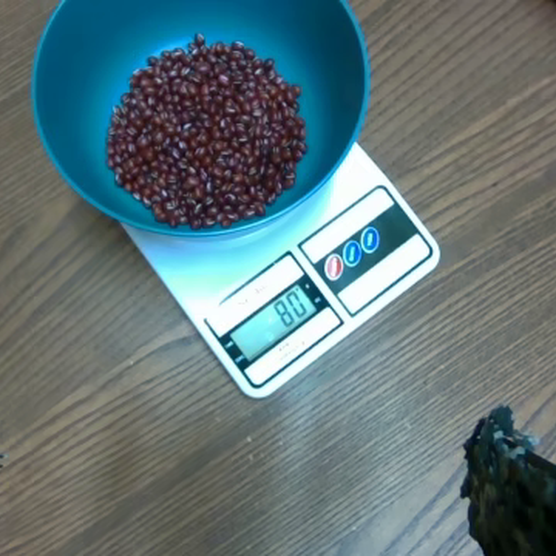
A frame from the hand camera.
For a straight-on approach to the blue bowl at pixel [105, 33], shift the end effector 73 mm to the left and 73 mm up.
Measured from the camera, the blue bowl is 285 mm away.
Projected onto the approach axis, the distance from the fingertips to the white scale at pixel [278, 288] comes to 203 mm.
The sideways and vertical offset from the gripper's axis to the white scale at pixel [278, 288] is 28 mm to the right and 68 mm down.
